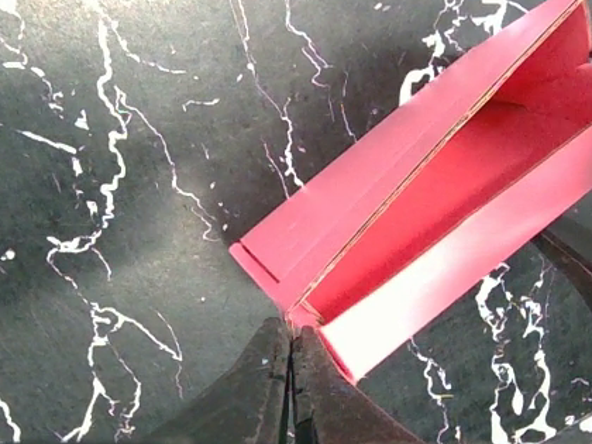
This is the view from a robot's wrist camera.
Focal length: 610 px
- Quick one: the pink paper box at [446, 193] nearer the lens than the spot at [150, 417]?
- yes
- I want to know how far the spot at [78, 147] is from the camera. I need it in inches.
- approx. 8.2 inches
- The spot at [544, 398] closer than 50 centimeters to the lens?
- yes
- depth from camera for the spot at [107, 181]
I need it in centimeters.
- approx. 21.3 centimeters
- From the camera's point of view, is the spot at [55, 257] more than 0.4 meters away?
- no
